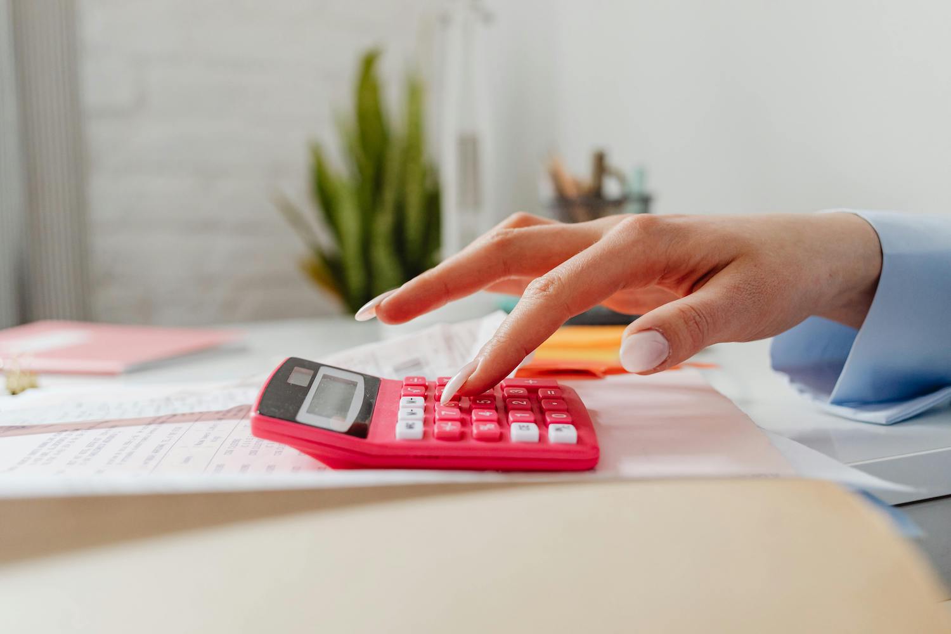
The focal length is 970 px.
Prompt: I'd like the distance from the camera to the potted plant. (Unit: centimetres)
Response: 114.2 cm

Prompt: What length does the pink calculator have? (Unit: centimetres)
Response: 13.1 cm

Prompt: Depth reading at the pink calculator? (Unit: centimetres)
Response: 37.2 cm

